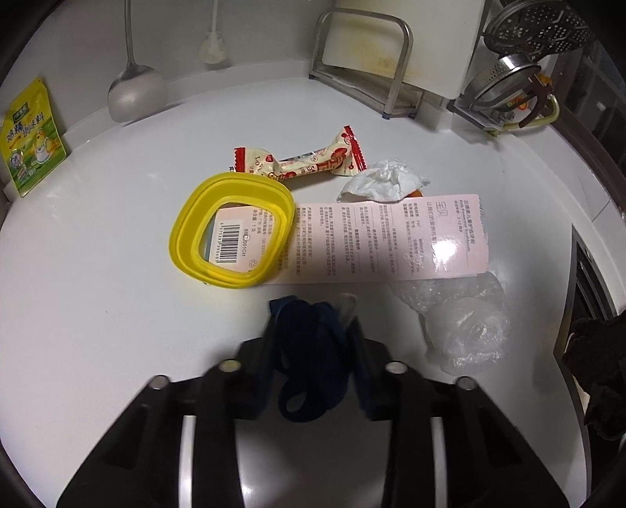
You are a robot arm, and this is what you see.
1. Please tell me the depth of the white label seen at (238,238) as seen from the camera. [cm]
14.4
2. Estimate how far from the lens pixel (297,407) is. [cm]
10.2
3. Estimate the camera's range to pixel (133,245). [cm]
14.1
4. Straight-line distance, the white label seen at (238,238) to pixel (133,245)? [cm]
8.7
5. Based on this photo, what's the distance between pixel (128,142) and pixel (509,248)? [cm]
47.7
